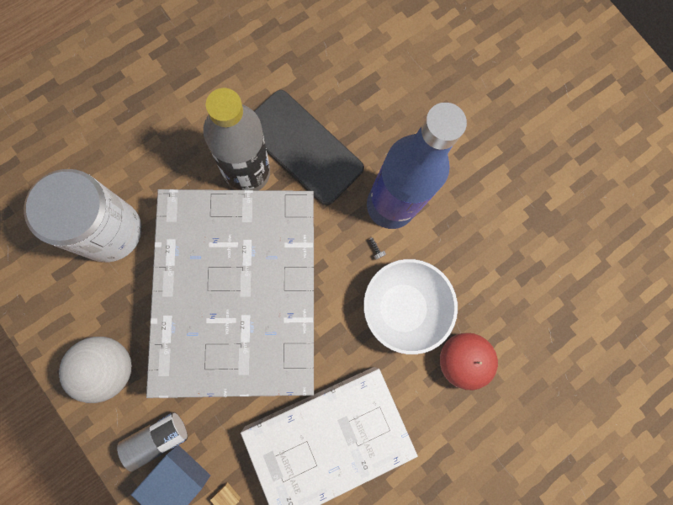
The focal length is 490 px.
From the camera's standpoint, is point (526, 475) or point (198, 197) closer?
point (198, 197)

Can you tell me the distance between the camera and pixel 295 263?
1.650ft

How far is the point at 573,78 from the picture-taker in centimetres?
63.1

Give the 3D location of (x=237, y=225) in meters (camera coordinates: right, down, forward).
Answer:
(-0.103, -0.029, 0.506)

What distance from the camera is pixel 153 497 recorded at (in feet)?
1.540

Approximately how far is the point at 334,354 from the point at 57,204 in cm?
31.8

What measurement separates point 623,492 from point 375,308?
1.138 ft

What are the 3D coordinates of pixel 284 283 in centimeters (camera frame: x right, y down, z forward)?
(-5.3, 3.2, 49.9)

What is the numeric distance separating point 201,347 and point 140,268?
5.40 inches

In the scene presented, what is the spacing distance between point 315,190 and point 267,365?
0.211 metres

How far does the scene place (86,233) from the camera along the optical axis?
448mm

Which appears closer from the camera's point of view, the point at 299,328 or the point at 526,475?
the point at 299,328

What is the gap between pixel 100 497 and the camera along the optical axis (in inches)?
46.75

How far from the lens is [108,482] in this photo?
0.513 m

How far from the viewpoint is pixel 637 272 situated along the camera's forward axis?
591mm

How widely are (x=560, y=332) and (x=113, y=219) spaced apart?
1.669 ft

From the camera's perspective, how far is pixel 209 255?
49.9 centimetres

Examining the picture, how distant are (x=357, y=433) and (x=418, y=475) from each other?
9.7 centimetres

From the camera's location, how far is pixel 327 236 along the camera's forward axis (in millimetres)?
574

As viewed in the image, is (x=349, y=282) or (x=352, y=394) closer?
(x=352, y=394)

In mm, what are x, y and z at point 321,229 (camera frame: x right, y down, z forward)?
(-17, -27, 575)
